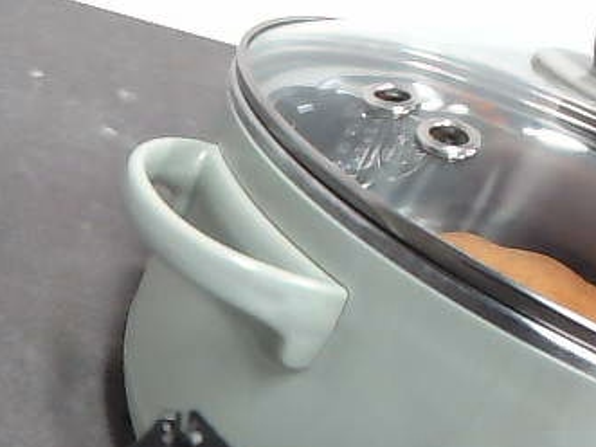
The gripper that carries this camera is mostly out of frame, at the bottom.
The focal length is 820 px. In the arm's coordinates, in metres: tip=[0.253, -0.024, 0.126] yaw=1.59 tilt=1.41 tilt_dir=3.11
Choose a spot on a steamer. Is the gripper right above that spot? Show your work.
Steamer: at (402, 417)
Where the gripper would land: below the image
Error right in the image ≈ 0.061 m
Error up in the image ≈ 0.049 m
Image right, in the arm's axes = (cos(yaw), sin(yaw)) = (cos(1.59), sin(1.59)) = (-0.019, 1.000)
Image up, in the arm's axes = (-sin(yaw), cos(yaw)) = (-1.000, -0.019)
Move = error right × image right + error up × image up = 0.061 × (-0.019, 1.000) + 0.049 × (-1.000, -0.019) = (-0.050, 0.060) m
Target = tip + move = (0.253, -0.024) + (-0.050, 0.060) = (0.203, 0.036) m
Distance to move = √((-0.050)² + 0.060²) = 0.078 m
Lined up (within 0.02 m)? 0.078 ≥ 0.02, so no
